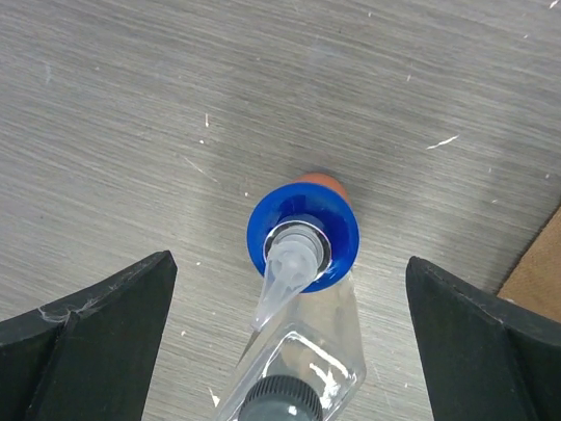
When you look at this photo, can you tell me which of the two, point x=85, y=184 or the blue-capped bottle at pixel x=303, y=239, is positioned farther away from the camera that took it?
point x=85, y=184

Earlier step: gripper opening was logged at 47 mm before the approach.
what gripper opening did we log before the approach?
47 mm

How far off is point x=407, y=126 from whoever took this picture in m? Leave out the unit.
0.311

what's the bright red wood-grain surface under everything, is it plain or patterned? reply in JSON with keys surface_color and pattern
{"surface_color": "grey, not bright red", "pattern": "streaky wood grain with light flecks"}

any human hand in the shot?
No, no hand visible

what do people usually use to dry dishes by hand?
A dish towel

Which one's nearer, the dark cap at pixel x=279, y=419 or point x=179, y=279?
dark cap at pixel x=279, y=419

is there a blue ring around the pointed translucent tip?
Yes, a blue ring surrounds the base of the translucent tip.

